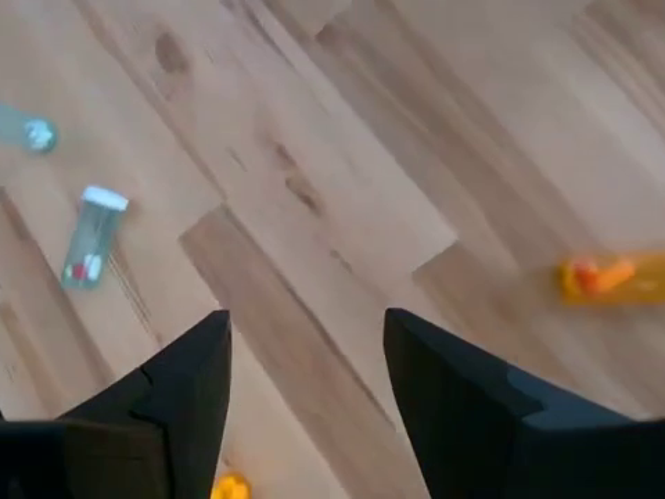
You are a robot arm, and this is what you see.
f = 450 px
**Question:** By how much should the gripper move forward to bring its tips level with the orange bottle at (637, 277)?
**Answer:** Roughly 0.102 meters ahead of the tips.

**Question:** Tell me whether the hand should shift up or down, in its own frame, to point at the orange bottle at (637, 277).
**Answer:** Go down.

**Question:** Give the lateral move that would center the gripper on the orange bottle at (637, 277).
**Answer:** From here, 0.167 meters to the right.

